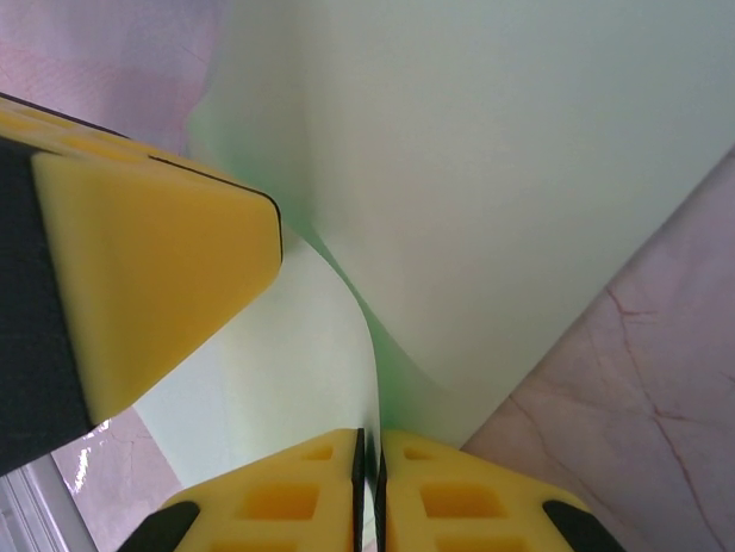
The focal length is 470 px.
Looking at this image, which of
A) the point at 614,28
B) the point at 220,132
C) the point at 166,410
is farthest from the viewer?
the point at 166,410

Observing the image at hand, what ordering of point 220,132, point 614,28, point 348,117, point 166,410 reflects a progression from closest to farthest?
point 614,28 < point 348,117 < point 220,132 < point 166,410

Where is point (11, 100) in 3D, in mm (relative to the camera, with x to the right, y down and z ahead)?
(-62, -30, 79)

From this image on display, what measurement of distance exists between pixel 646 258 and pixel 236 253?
60 mm

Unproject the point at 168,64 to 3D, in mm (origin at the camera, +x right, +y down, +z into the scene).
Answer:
(-50, -53, 117)

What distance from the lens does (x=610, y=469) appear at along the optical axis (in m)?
0.07

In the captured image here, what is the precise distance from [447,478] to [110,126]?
0.442ft

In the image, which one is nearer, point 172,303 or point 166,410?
point 172,303

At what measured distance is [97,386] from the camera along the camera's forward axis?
0.194ft

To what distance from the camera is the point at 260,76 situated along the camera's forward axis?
0.324ft

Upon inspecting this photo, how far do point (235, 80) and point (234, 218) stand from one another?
1.84 inches

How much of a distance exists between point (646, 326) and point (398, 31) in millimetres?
60

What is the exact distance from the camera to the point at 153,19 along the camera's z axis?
117 millimetres

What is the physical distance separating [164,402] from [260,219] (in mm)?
94

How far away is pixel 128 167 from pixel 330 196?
0.04m

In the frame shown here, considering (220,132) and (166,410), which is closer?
(220,132)

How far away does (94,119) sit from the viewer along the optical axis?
143mm

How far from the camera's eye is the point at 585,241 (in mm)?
67

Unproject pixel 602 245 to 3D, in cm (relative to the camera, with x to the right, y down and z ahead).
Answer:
(3.3, -0.4, 6.6)

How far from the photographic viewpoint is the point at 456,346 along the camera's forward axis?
0.08 m

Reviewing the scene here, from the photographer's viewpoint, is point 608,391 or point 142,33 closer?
point 608,391

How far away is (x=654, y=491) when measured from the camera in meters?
0.07

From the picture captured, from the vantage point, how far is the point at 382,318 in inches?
3.54
